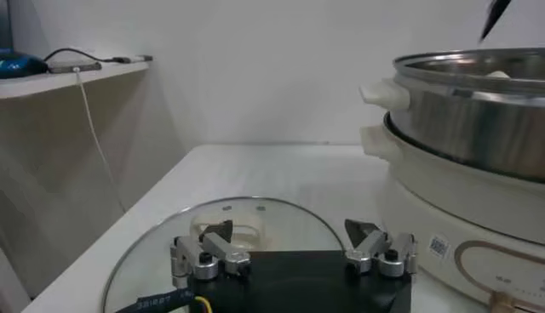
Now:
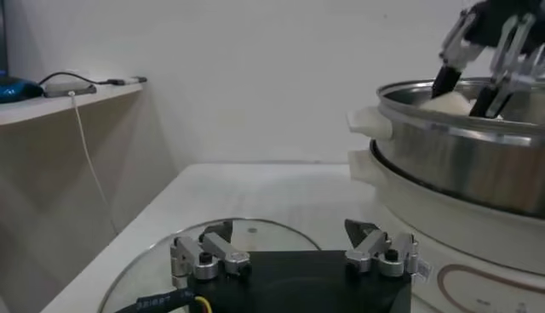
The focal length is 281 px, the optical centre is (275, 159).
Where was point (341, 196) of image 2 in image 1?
[351, 176]
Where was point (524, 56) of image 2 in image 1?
out of view
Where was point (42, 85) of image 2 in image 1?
[47, 61]
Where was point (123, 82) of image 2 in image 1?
[129, 61]
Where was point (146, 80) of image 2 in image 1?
[151, 59]
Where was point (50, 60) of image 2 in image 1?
[55, 37]
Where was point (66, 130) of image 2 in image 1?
[73, 110]
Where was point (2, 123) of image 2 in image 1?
[7, 97]
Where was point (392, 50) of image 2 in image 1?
[407, 24]
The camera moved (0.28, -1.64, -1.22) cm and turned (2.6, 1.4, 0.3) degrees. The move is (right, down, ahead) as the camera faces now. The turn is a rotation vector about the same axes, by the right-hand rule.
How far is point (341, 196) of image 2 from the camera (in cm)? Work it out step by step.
Same point in image 1: (351, 176)
Lens distortion: small
Without the rotation = (351, 176) rotated by (-2.6, -1.4, -0.3) degrees = (344, 188)
Shift in y = 188 - 196 = -8 px, too small to triangulate
Depth by eye ≈ 54.1 cm
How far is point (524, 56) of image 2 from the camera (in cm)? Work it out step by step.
Same point in image 1: out of view, so can't triangulate
Depth by eye ≈ 23.1 cm
